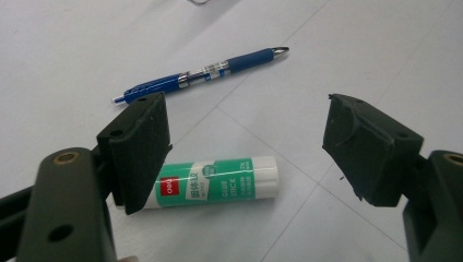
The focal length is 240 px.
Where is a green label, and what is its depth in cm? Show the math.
Position in the image: (203, 182)
Opposite edges: (203, 161), (206, 203)
Span in the image = sqrt((206 - 203)**2 + (203 - 161)**2) = 42 px
Physical span ~ 2.4 cm
Depth = focal length * physical span / span in the image = 240 * 2.4 / 42 = 13.7 cm
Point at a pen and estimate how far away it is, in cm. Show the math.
Position in the image: (176, 82)
Opposite edges: (112, 100), (287, 51)
Span in the image = sqrt((287 - 112)**2 + (100 - 51)**2) = 182 px
Physical span ~ 14.8 cm
Depth = focal length * physical span / span in the image = 240 * 14.8 / 182 = 19.5 cm
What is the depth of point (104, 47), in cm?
22.2
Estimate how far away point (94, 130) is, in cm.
18.0
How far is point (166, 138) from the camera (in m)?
0.107
